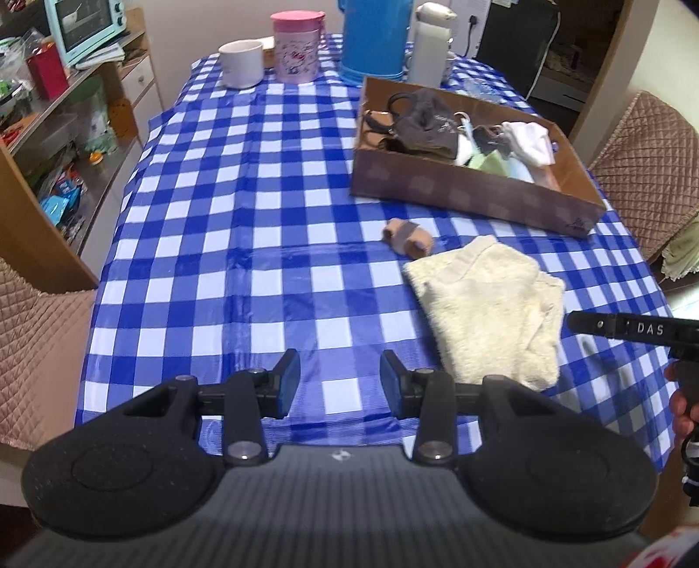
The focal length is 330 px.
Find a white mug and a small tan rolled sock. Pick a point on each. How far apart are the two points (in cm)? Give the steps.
White mug: pixel (241, 63), depth ≈ 47.0 cm
Small tan rolled sock: pixel (408, 238), depth ≈ 30.6 cm
Offset in the image plane ≈ 42.0 cm
Depth offset = 47.0 − 30.6 = 16.4 cm
Distance = √(offset in the image plane² + depth offset²) = √(42.0² + 16.4²) = 45.1 cm
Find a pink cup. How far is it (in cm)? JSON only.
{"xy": [297, 45], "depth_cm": 46.9}
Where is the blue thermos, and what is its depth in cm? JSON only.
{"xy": [375, 39], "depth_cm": 46.8}
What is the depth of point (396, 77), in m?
0.540
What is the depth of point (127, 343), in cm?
24.9
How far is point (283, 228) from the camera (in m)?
0.332
